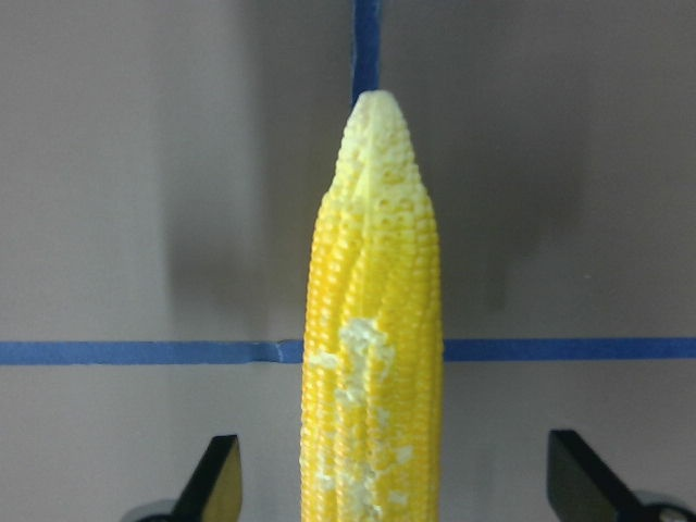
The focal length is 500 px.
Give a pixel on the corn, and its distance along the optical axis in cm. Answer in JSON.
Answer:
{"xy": [375, 327], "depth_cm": 14.9}

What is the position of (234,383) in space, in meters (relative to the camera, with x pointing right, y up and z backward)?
(-0.048, -0.050, -0.208)

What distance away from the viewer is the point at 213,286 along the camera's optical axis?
198 mm

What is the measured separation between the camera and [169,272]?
19.6 cm

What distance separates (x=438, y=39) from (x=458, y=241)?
0.244 feet

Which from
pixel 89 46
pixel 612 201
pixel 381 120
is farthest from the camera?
pixel 612 201

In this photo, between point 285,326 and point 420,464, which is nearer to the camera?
point 420,464

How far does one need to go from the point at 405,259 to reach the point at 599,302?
10.6 cm

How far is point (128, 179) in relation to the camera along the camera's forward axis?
0.612 ft

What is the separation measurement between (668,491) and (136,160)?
27.2 centimetres

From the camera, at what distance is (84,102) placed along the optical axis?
17.9 cm

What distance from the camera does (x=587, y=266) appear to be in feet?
0.667

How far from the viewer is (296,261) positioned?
19.8 cm

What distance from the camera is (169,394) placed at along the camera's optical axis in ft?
0.682

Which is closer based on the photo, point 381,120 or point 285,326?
point 381,120

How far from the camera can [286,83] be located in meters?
0.181

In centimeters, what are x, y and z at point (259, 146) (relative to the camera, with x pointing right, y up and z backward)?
(-3.4, 4.3, -18.6)

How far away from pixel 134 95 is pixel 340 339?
115 millimetres
